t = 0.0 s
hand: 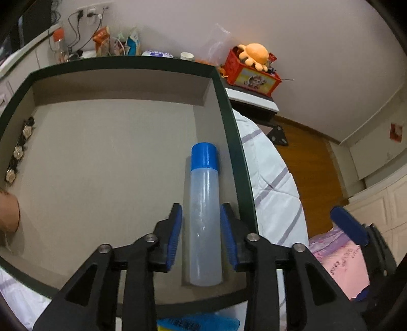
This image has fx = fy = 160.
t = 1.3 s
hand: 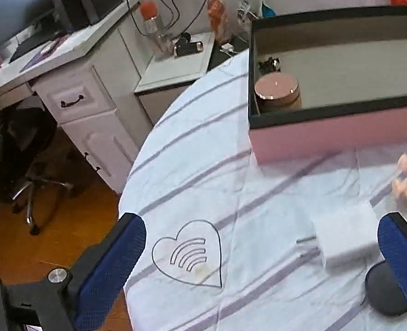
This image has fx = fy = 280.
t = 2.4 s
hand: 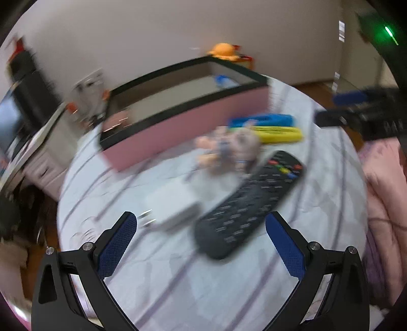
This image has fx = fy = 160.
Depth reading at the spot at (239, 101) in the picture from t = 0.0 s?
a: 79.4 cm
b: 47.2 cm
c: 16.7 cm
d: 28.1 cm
a

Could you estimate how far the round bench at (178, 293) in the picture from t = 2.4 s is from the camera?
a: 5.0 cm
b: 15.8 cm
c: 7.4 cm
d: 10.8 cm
d

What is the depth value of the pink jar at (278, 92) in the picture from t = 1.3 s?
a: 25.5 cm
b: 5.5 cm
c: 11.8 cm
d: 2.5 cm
a

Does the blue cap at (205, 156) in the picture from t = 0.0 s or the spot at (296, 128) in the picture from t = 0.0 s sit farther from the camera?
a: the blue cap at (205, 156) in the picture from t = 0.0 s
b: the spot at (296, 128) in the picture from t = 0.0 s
b

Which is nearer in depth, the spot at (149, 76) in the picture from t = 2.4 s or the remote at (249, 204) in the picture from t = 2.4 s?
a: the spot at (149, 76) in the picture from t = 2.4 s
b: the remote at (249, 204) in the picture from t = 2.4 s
b

